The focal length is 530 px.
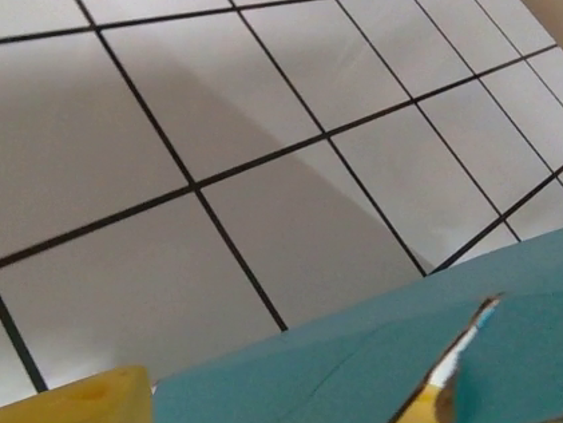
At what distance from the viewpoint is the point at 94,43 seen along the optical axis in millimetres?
258

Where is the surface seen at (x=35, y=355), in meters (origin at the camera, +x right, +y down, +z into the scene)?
(-0.087, 0.051, 0.181)

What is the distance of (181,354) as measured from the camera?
209 mm

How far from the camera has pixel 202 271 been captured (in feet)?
0.758

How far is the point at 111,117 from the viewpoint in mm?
243

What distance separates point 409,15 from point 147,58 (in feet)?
0.842

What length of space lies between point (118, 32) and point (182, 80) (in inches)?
1.64

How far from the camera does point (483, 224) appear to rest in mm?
353

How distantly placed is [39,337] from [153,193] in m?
0.080

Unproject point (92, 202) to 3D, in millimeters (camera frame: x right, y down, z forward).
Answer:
(-80, -4, 219)

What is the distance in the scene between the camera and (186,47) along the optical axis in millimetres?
290

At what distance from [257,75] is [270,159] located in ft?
0.192

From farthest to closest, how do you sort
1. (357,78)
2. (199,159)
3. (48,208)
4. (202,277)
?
(357,78)
(199,159)
(202,277)
(48,208)

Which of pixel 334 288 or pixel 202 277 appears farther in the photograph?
pixel 334 288

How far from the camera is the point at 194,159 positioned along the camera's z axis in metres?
0.257

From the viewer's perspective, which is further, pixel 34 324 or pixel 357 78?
pixel 357 78

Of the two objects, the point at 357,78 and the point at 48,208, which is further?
the point at 357,78

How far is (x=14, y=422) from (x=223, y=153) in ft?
0.682

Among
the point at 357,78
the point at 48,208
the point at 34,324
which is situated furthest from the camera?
the point at 357,78

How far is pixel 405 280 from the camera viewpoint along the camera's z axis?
293 mm

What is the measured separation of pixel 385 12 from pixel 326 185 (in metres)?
0.198

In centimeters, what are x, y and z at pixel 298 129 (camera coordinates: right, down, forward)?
(1.0, -4.8, 30.6)

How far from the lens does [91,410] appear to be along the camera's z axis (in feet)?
0.237
